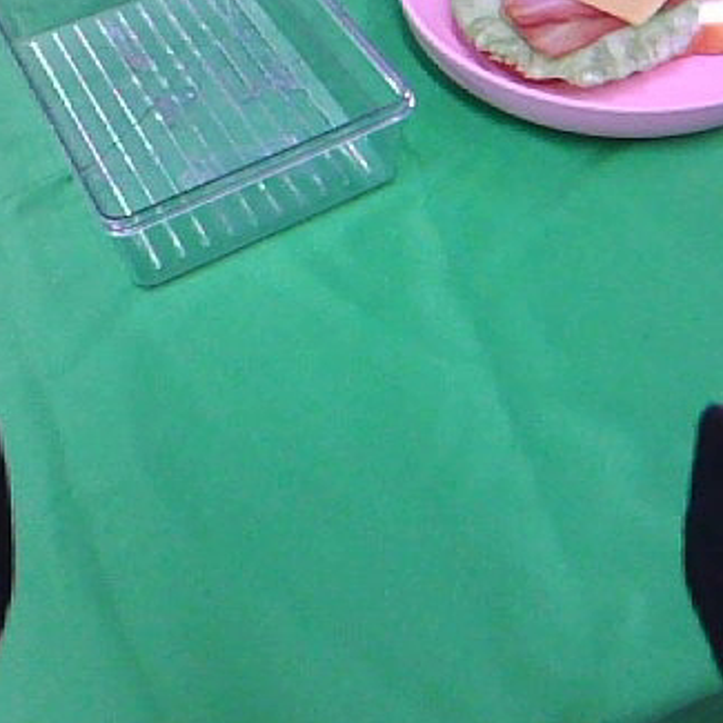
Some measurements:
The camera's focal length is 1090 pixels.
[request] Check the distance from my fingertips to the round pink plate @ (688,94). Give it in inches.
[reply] 16.1 inches, roughly.
